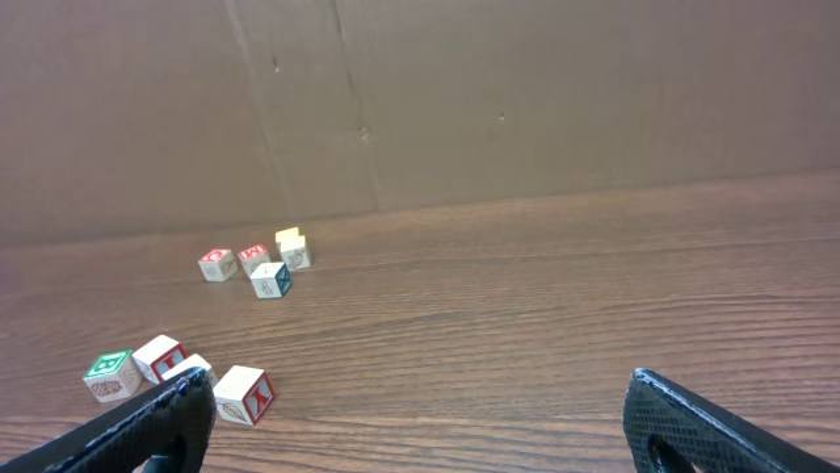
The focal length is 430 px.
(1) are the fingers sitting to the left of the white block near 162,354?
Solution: No
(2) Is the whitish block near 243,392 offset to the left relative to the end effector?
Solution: Yes
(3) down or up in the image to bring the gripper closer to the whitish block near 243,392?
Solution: Down
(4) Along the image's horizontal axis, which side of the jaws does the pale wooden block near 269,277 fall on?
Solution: Left
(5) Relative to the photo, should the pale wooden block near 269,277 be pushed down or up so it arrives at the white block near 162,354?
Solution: Down
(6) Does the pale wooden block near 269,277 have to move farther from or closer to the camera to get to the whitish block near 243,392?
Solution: Closer
